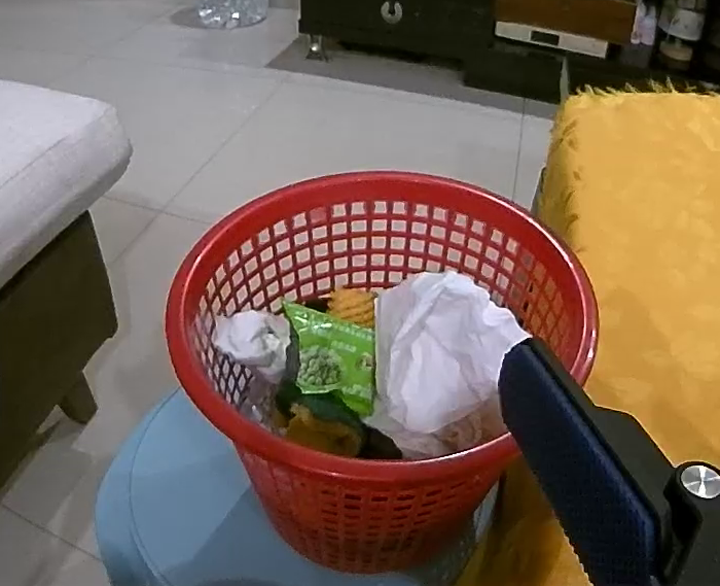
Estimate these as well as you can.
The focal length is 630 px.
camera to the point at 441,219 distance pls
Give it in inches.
15.1 in.

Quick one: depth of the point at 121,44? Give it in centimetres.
168.4 cm.

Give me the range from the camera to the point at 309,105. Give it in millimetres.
1433 mm.

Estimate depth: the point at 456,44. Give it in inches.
58.6 in.

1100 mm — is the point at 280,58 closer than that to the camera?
No.

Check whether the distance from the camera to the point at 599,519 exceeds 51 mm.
Yes.

